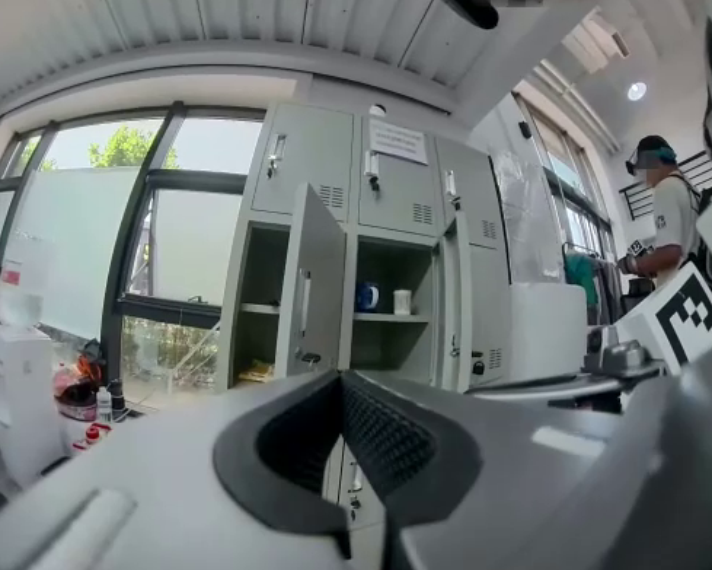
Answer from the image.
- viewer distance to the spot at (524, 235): 81.8 cm.
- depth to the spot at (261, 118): 130.8 cm.
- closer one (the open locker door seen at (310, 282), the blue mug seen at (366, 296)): The open locker door.
